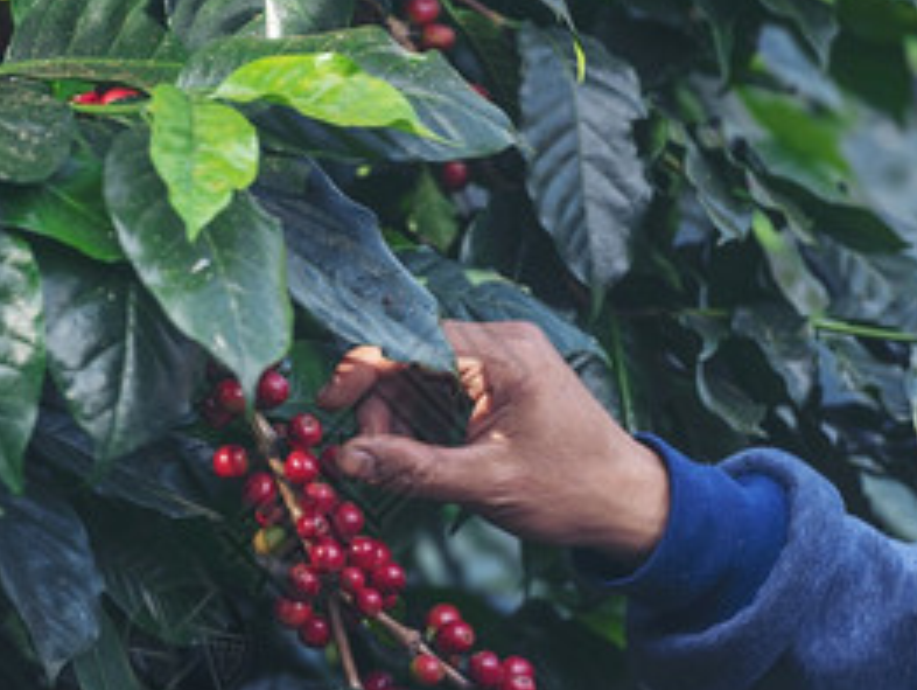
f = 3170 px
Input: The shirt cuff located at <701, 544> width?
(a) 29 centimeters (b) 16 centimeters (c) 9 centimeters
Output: (c)
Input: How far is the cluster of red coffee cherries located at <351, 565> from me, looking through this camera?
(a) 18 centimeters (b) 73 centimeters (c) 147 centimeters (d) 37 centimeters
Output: (c)
